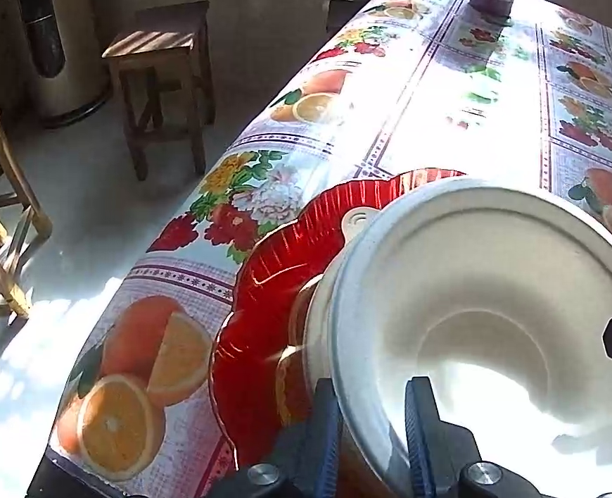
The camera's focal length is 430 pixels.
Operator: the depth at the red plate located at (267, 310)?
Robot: 15.8 centimetres.
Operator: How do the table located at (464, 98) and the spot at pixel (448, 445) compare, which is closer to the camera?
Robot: The spot at pixel (448, 445).
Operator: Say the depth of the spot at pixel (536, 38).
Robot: 46.8 centimetres.
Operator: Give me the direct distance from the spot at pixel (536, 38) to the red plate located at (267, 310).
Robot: 53.4 centimetres.
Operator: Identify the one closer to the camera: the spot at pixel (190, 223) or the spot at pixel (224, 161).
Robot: The spot at pixel (190, 223).
